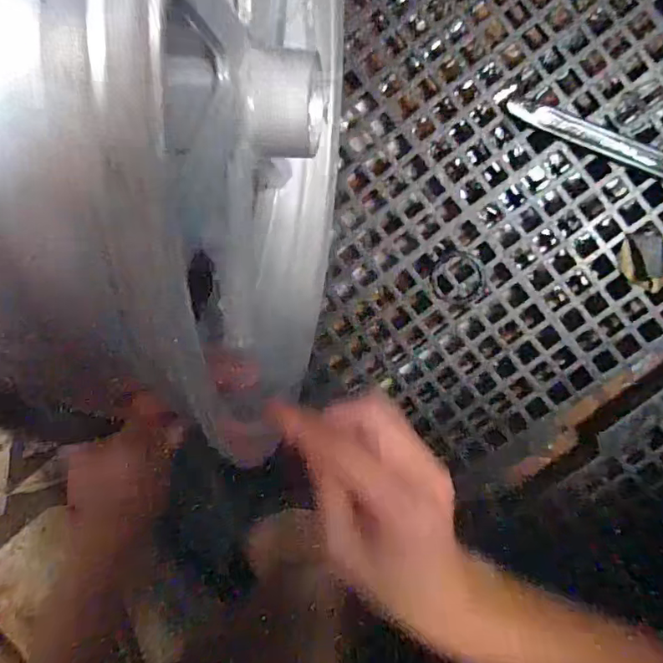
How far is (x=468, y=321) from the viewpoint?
1.665ft

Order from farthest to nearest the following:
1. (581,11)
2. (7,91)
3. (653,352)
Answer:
(653,352) → (581,11) → (7,91)

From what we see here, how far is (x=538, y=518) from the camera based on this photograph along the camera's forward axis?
1.787 ft

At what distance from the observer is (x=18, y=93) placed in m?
0.141

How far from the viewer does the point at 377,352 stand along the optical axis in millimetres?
528

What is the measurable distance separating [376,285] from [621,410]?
26.4 cm

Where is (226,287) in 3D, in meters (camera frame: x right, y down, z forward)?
(-0.067, -0.030, 0.336)

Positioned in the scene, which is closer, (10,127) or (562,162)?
(10,127)

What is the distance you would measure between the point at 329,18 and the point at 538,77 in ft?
0.632

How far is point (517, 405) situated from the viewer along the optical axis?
524mm

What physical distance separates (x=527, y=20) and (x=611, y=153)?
13.9 cm

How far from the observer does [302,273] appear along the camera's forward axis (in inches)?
17.36

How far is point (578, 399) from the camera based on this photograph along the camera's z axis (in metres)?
0.518

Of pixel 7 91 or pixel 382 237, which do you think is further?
pixel 382 237

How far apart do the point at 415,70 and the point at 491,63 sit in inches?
2.63

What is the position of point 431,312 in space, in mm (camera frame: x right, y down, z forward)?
(97, -21, 510)

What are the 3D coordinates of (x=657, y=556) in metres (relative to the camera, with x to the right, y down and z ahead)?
(0.290, 0.195, 0.500)

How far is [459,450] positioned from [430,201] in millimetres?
242

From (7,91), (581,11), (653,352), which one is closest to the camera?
(7,91)

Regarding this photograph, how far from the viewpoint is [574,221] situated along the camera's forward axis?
1.554 feet

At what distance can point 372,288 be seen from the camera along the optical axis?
514mm

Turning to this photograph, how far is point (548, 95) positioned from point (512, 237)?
129mm

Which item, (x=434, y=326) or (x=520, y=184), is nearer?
(x=520, y=184)
